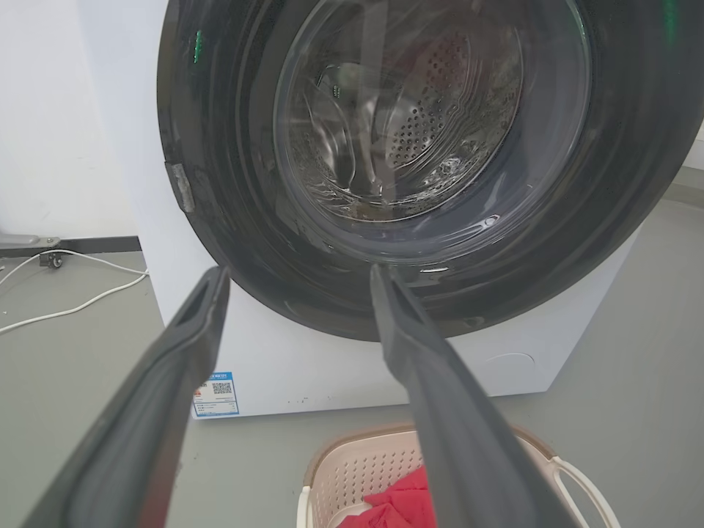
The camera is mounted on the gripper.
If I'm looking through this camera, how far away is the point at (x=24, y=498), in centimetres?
About 48.9 cm from the camera.

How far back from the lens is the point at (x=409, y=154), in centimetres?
Somewhere near 43.0 cm.

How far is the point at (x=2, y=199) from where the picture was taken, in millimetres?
897 mm or so.

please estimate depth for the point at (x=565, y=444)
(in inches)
Somewhere near 24.6 in.

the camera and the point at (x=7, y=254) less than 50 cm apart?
Nope.

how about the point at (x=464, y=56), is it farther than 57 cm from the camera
Nope.

